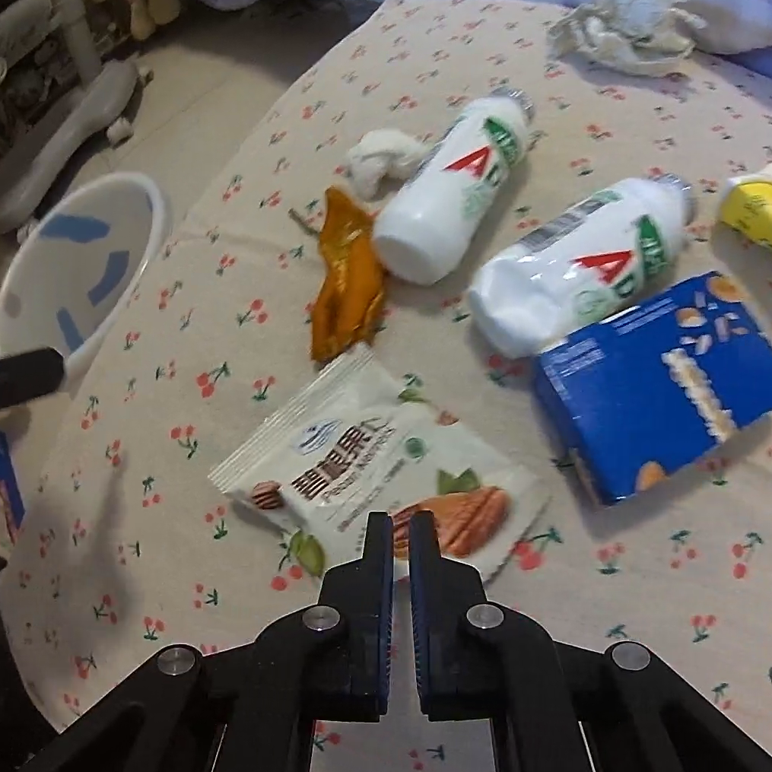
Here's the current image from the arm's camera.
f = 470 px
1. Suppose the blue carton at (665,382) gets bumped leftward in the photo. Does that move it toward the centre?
yes
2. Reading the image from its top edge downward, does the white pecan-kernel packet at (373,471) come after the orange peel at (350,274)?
yes
